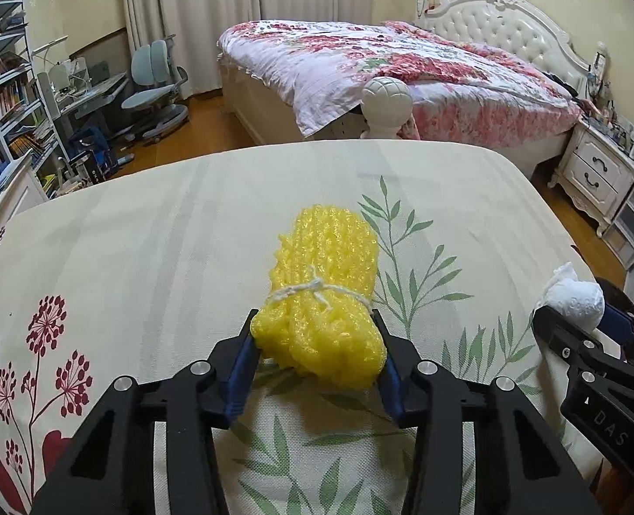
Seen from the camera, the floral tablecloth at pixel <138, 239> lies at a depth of 0.168 meters.
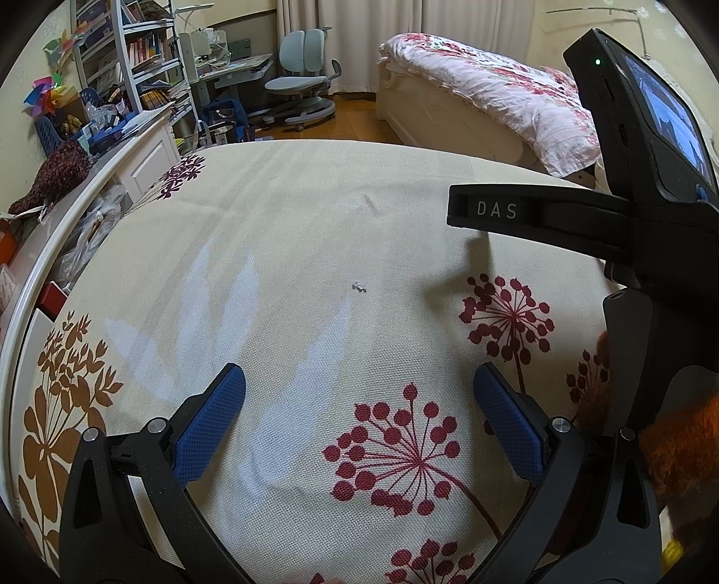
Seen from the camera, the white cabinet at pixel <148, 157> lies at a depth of 0.649 meters.
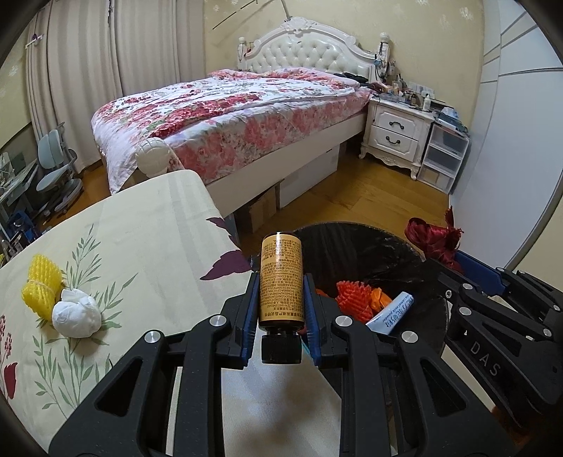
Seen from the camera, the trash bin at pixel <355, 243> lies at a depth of 0.334 meters.
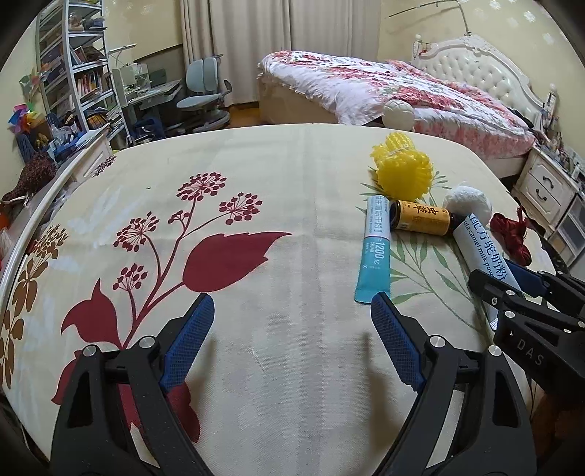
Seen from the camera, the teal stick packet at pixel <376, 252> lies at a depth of 0.151 meters.
